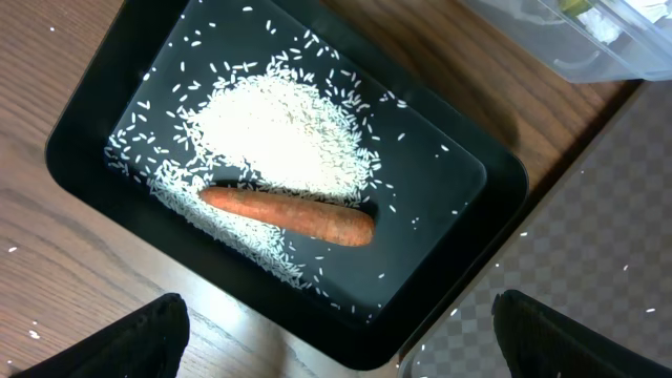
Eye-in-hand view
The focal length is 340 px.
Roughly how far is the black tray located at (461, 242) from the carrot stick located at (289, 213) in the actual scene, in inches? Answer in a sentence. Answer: I'd say 5.0 in.
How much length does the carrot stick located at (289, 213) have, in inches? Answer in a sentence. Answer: I'd guess 5.1 in.
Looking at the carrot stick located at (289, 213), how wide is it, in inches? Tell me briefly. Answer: Around 0.9 in across.
